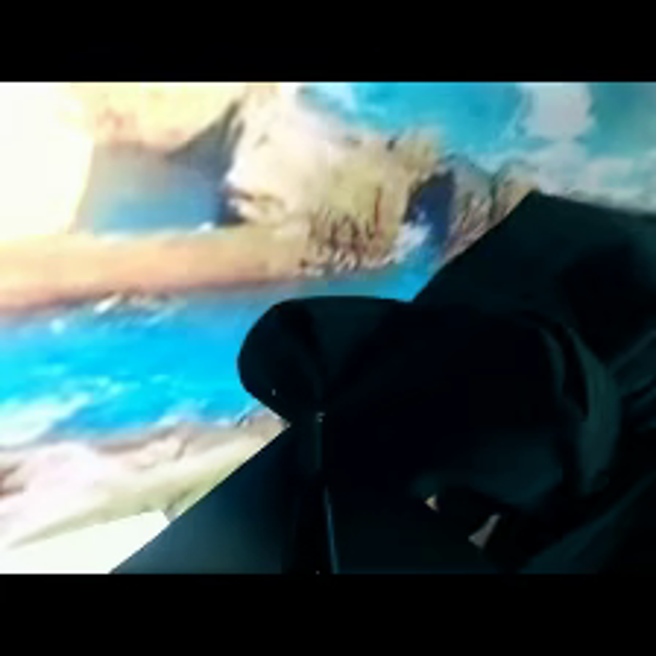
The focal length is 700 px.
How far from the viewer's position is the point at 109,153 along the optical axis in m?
0.17

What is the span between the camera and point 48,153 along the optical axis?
166 mm

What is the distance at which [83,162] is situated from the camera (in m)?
0.17
